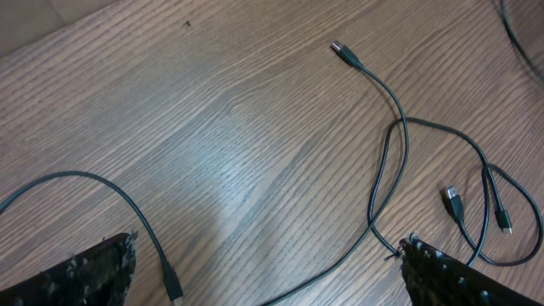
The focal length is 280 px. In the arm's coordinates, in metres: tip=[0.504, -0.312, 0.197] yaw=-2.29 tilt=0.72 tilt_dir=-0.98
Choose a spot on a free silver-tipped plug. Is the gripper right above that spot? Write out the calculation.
Free silver-tipped plug: at (342, 51)
Spot straight below the gripper: (228, 229)
Gap right in the image ≈ 0.131 m
Gap up in the image ≈ 0.220 m
Image right, in the arm's axes = (cos(yaw), sin(yaw)) = (cos(-2.29), sin(-2.29)) = (-0.659, -0.752)
Image up, in the arm's axes = (-sin(yaw), cos(yaw)) = (0.752, -0.659)
Move = gap right · image right + gap up · image up = 0.131 · (-0.659, -0.752) + 0.220 · (0.752, -0.659) = (0.079, -0.243) m
Goal = tip + move = (0.504, -0.312) + (0.079, -0.243) = (0.583, -0.555) m
Distance to move = √(0.079² + (-0.243)²) = 0.256 m
Lined up (within 0.02 m)? 0.256 ≥ 0.02, so no
